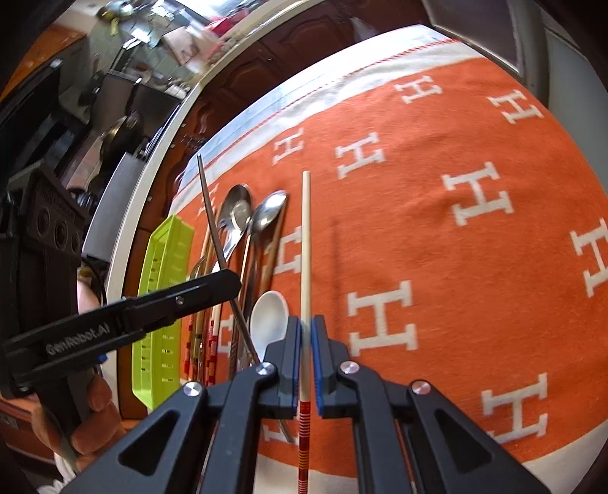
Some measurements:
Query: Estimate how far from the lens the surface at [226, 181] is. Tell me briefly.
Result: About 13.2 in.
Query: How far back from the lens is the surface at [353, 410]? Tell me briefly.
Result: The camera is 2.6 in from the surface at [353, 410].
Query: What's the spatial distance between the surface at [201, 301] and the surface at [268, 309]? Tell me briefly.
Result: I'd say 3.3 in.
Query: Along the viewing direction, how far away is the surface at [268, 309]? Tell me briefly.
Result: Estimated at 7.5 in.
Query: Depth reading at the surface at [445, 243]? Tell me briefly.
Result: It's roughly 5.2 in from the lens.
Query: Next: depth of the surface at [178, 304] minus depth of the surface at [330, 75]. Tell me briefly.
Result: My estimate is -7.3 in.
